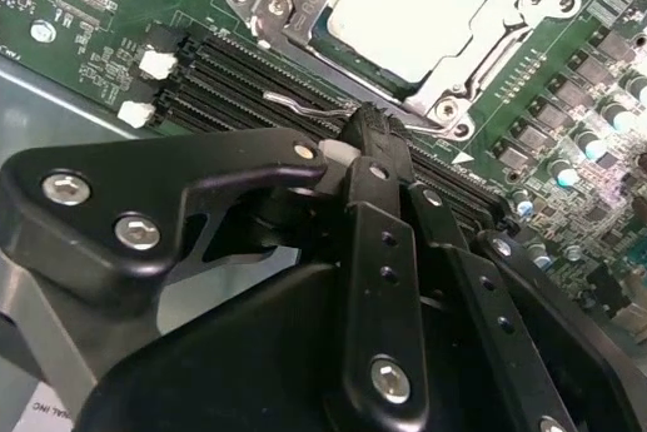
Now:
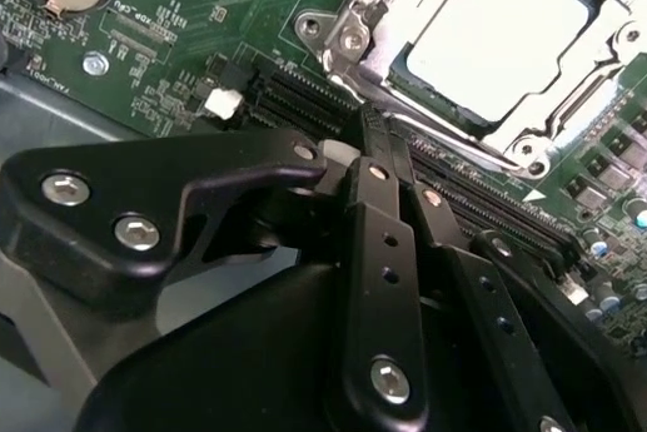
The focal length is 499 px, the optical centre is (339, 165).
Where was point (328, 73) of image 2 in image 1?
[257, 38]
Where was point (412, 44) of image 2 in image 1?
[331, 8]
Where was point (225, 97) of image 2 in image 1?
[159, 58]
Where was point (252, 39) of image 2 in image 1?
[186, 7]
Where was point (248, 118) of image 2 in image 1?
[182, 79]
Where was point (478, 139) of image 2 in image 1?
[401, 101]
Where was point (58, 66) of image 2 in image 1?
[8, 34]
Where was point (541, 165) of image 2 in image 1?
[465, 128]
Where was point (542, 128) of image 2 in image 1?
[462, 90]
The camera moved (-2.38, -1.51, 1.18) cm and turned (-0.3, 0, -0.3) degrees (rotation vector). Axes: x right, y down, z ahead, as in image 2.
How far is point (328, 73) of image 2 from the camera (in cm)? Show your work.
In image 1: (257, 38)
Lens distortion: small
Corrected for the turn = (257, 38) rotated by (0.3, 0, 0.3) degrees = (258, 35)
Parallax in x = 258 - 328 = -70 px
Pixels from centre = 258 - 339 = -81 px
Depth = (focal length * move right - pixels from centre * move ahead) / parallax = (499 * (-2.38) - (-81) * 1.18) / (-70) = (-1187.62 - (-95.58)) / (-70) = -1092.04 / (-70) = 15.6 cm
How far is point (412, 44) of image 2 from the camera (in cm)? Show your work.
In image 1: (331, 8)
Lens distortion: small
Corrected for the turn = (331, 8) rotated by (0.3, 0, 0.3) degrees = (332, 5)
Parallax in x = 332 - 412 = -80 px
Pixels from centre = 332 - 339 = -7 px
Depth = (focal length * move right - pixels from centre * move ahead) / parallax = (499 * (-2.38) - (-7) * 1.18) / (-80) = (-1187.62 - (-8.26)) / (-80) = -1179.36 / (-80) = 14.7 cm
